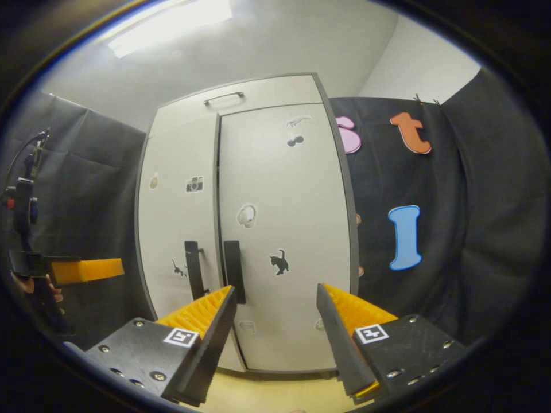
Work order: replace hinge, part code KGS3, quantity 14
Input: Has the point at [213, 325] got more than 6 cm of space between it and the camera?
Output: Yes.
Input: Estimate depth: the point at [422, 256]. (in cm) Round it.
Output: 56 cm.
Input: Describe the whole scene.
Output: A pale cabinet decorated with stickers stands in front of a wall covered with dark fabric, where some large colourful letters are hung. The black and yellow jaws of a gripper reach in from the bottom, and a bright light shines on the ceiling.
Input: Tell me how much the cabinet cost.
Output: Can't tell from the photo.
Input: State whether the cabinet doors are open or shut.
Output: The cabinet doors look shut.
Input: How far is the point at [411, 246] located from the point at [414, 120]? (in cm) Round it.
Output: 67 cm.
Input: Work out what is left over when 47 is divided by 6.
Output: The remainder is 5, since 6 times 7 is 42.
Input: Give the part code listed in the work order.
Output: The part code is KGS3.
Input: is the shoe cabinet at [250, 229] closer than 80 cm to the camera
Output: Yes.
